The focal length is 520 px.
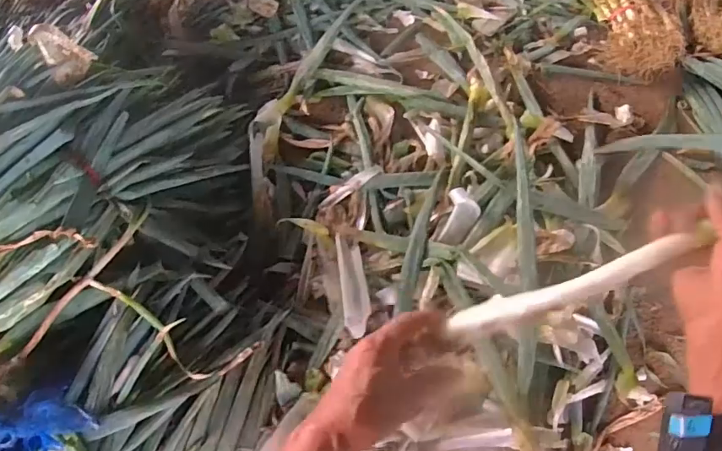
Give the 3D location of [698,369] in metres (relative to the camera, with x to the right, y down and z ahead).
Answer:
(0.245, 0.096, 0.310)

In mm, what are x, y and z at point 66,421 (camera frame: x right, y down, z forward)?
(-410, 232, 587)

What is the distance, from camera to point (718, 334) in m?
0.306

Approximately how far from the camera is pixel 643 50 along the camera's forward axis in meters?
1.197

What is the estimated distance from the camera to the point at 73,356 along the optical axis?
0.684 m

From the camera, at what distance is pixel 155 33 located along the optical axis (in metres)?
1.261

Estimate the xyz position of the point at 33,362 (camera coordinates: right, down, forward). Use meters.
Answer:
(-0.500, 0.167, 0.651)

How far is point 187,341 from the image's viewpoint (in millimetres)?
777

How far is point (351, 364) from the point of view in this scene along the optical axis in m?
0.386

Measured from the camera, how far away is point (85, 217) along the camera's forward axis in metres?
0.709

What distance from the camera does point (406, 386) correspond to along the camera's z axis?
37.6 cm

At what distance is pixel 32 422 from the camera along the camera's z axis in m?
0.561
